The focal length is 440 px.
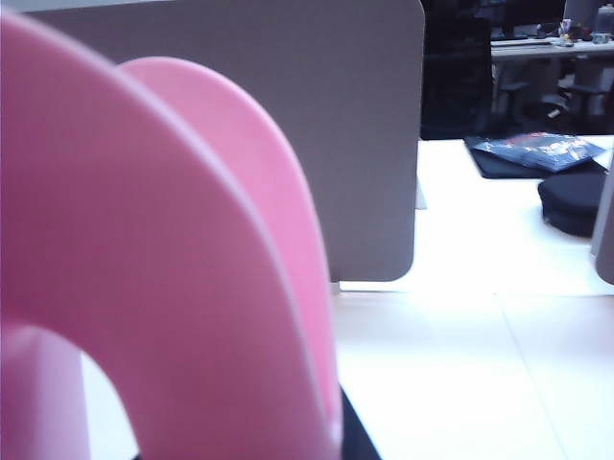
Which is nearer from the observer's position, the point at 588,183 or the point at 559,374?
the point at 559,374

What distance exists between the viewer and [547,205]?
0.684 metres

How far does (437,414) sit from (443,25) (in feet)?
7.656

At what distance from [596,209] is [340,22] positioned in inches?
17.89

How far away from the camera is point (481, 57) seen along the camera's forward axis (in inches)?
90.72

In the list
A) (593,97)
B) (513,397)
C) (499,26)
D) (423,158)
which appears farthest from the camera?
(499,26)

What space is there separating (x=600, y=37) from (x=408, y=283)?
10.576 ft

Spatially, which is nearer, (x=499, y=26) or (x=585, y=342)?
(x=585, y=342)

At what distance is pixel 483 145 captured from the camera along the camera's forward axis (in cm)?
104.1

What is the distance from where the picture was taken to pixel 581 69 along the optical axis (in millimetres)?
2969

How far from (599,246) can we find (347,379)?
0.317 metres

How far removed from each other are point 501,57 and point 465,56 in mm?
846

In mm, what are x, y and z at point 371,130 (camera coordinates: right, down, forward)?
(61, -101, 450)

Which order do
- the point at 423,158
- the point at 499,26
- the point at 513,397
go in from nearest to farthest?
the point at 513,397 → the point at 423,158 → the point at 499,26

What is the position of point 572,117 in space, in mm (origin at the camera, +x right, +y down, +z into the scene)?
(1585, -680, 2676)

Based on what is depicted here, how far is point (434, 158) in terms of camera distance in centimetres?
105.0

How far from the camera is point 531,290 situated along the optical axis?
54.1 centimetres

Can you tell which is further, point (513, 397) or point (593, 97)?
point (593, 97)

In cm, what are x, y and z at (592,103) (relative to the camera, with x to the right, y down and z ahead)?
(152.4, -68.0, 238.4)

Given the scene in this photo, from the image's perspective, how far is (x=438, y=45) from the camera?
2.344 m

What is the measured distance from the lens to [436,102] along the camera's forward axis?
2487mm

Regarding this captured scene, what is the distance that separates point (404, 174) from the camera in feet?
1.543

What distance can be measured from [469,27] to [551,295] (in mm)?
2115
